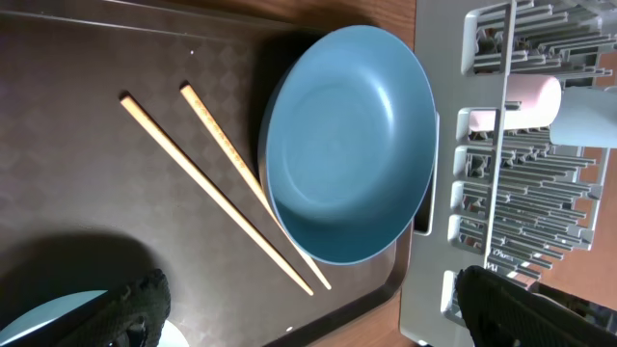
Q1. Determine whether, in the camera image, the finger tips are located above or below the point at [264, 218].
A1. below

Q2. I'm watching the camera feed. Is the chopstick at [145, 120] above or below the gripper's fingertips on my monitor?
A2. above

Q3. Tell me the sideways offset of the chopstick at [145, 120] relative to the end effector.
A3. 0.11 m left

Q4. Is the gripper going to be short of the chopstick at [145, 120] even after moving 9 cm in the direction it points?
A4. yes

